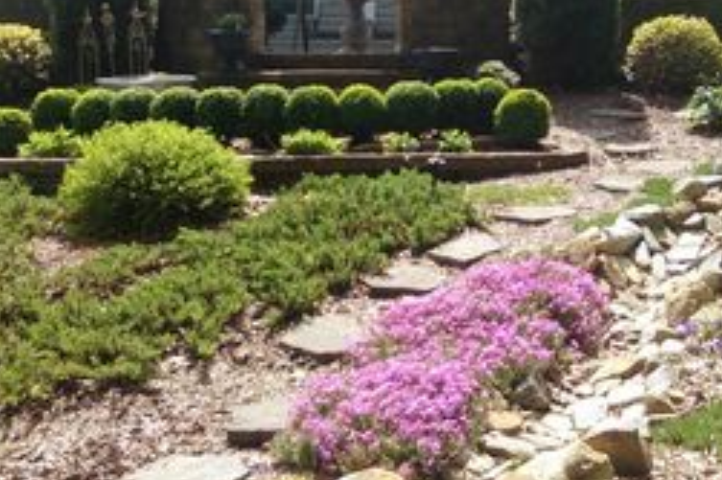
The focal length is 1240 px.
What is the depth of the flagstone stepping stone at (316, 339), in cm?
544.3
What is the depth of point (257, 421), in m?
4.566
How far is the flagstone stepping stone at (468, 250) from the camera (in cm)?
662.5
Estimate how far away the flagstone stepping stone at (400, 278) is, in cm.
613.3
